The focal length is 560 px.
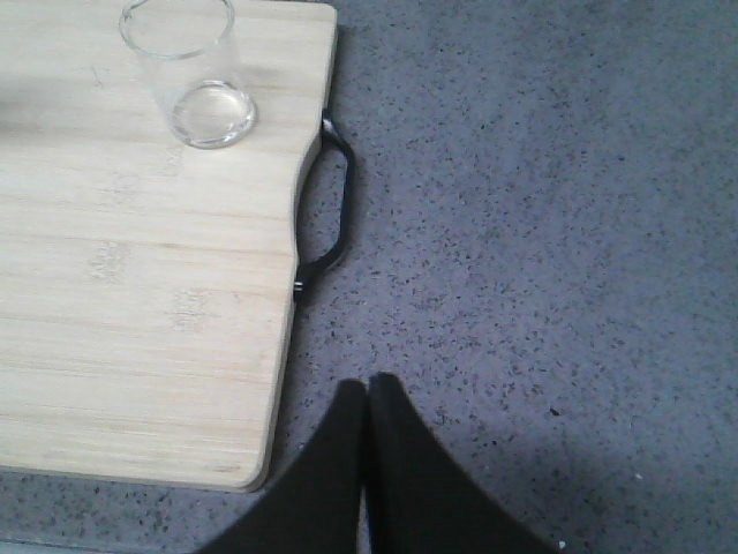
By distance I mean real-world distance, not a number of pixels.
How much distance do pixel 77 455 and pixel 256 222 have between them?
0.402ft

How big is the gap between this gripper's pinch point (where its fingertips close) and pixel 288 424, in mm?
138

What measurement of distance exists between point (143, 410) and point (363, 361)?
0.094 meters

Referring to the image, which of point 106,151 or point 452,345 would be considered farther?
point 106,151

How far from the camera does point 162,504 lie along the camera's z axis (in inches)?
9.01

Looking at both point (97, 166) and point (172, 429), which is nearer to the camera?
point (172, 429)

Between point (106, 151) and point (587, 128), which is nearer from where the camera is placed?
point (106, 151)

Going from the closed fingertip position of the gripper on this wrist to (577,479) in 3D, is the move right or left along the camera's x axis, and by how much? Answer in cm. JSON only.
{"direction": "right", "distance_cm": 8.4}

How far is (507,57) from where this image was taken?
1.180 ft

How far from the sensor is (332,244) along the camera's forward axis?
288 millimetres

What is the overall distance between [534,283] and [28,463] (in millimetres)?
231

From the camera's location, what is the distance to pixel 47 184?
0.282m

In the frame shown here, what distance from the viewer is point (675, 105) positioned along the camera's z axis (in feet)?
1.119

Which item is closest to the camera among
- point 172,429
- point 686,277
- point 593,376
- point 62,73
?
point 172,429

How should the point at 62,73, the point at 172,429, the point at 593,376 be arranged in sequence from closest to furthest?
1. the point at 172,429
2. the point at 593,376
3. the point at 62,73

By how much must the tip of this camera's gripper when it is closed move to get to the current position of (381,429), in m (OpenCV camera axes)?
(0.001, -0.005, -0.024)

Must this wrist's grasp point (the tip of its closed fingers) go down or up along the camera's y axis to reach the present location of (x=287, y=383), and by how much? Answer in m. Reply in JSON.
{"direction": "down", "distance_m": 0.022}

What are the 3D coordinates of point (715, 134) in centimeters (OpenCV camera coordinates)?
(19.8, -7.6, 33.0)

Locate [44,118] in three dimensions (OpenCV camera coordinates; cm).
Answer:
(-17.5, -7.8, 30.3)

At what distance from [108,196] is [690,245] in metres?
0.294

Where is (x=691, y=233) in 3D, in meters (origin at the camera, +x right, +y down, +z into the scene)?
(0.165, -0.016, 0.296)

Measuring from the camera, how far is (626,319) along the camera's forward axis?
27.2cm

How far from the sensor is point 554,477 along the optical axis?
0.237 m

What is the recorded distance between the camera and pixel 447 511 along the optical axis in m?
0.070

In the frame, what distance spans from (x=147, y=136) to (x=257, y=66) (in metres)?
0.075

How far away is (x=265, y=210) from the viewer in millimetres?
277

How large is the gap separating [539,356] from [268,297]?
127 millimetres
